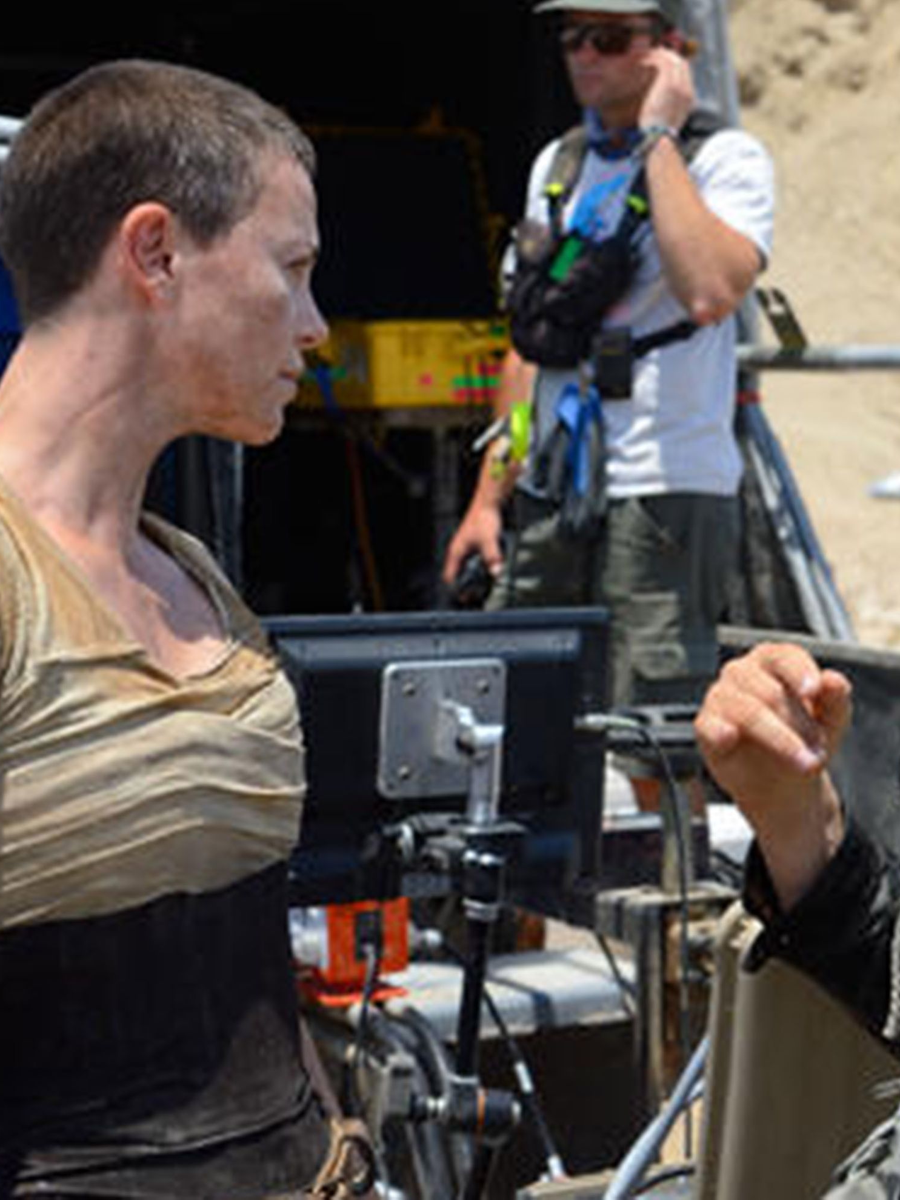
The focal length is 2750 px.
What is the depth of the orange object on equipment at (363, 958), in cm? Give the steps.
Opposite edges: (307, 967), (407, 967)
Physical size ≈ 16.9 cm
Size in pixels = 407 − 307 = 100 px
Depth = focal length × physical size ÷ size in pixels = 2750 × 16.9 ÷ 100 = 464.7 cm
